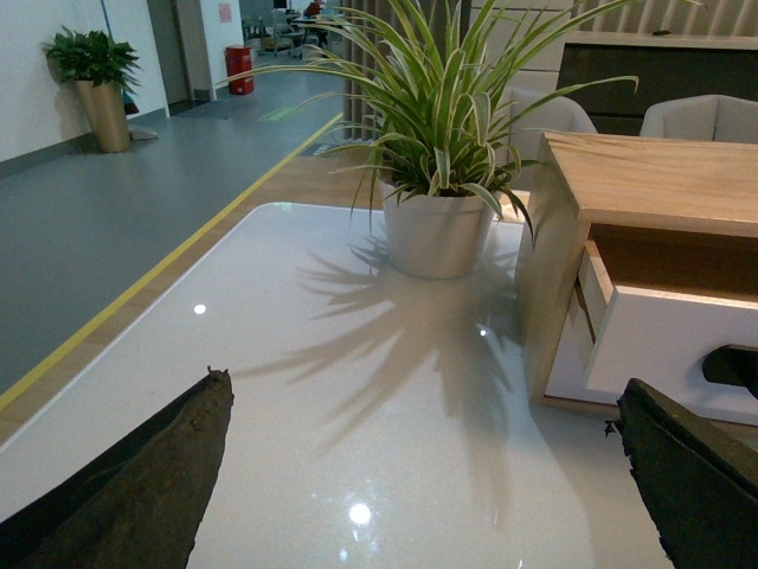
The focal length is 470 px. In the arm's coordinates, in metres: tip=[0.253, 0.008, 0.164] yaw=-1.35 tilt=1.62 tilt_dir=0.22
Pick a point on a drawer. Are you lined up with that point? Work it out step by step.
Drawer: at (675, 344)
Going straight down, the gripper lands: below the picture
Error right in the picture ≈ 0.179 m
Error up in the picture ≈ 0.162 m
Picture right, in the arm's axes = (cos(yaw), sin(yaw)) = (cos(-1.35), sin(-1.35)) = (0.219, -0.976)
Picture up, in the arm's axes = (-sin(yaw), cos(yaw)) = (0.976, 0.219)
Move = error right × picture right + error up × picture up = 0.179 × (0.219, -0.976) + 0.162 × (0.976, 0.219) = (0.197, -0.139) m
New position = tip + move = (0.253, 0.008) + (0.197, -0.139) = (0.450, -0.131) m
Length of the move = √(0.197² + (-0.139)²) = 0.241 m
Lined up (within 0.02 m)? 0.241 ≥ 0.02, so no
